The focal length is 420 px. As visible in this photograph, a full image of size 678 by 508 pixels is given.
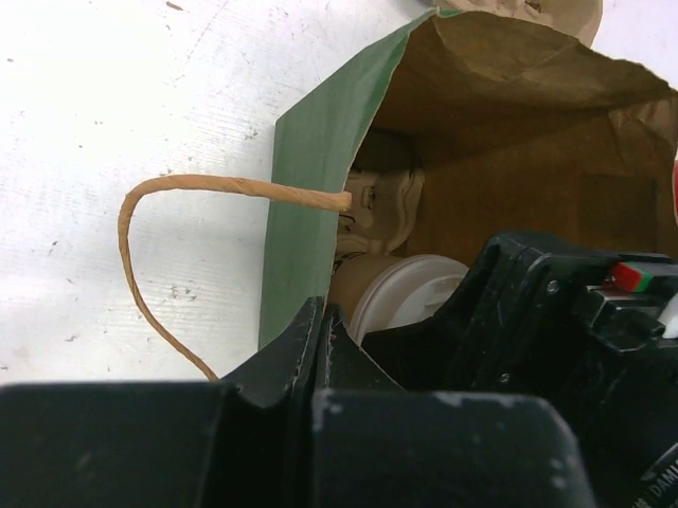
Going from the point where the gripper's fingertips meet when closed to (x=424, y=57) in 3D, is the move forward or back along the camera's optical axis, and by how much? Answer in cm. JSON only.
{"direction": "forward", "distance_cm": 5.2}

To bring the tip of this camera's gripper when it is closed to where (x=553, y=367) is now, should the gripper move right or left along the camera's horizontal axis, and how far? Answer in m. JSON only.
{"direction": "right", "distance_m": 0.067}

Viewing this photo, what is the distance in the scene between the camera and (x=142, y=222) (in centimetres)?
34.4

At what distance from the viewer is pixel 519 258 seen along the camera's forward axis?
11.1cm

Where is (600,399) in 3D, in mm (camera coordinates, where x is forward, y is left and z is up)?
(109, -70, -37)

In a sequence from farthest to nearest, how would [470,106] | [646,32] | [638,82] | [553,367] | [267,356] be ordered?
[646,32], [470,106], [638,82], [553,367], [267,356]

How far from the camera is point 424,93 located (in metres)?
0.258

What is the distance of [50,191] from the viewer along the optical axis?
0.317 m

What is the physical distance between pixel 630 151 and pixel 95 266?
369 mm

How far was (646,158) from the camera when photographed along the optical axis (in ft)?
0.622

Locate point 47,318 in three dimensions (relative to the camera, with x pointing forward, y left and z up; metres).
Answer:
(0.331, 0.233, -0.048)

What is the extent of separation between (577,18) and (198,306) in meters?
0.458

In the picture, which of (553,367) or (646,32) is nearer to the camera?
(553,367)

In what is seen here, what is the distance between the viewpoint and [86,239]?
331 mm

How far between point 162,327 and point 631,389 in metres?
0.344

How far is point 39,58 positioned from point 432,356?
345 millimetres

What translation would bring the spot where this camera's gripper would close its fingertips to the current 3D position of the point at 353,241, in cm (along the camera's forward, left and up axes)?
(23.1, -2.0, 3.3)

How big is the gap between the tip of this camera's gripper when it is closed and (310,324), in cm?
3.6

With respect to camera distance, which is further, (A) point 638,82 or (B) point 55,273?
(B) point 55,273

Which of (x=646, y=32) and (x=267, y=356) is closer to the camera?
(x=267, y=356)

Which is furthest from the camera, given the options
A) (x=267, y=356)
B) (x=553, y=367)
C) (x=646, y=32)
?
(x=646, y=32)

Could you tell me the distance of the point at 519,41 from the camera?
0.176 m

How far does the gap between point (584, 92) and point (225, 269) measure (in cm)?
29.4

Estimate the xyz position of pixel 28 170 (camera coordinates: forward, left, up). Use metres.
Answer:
(0.310, 0.233, 0.066)

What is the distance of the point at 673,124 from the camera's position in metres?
0.181

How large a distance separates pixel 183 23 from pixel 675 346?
372 mm

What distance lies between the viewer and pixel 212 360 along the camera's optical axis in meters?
0.383
